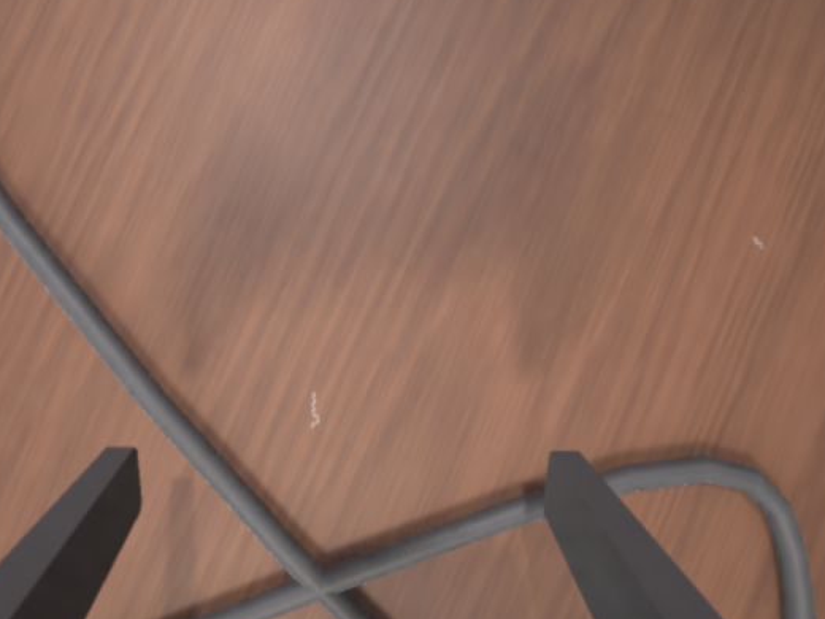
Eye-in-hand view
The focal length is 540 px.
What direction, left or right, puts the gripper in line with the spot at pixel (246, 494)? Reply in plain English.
Compared with the jaws, the spot at pixel (246, 494) is off to the left.
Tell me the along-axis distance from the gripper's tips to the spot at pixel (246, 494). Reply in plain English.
The spot at pixel (246, 494) lies ahead of the gripper tips, along the gripper axis, by 2.4 cm.
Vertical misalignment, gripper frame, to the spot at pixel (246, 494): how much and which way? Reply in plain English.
The gripper's vertical error to the spot at pixel (246, 494), expressed in its own frame, is 2.2 cm down.
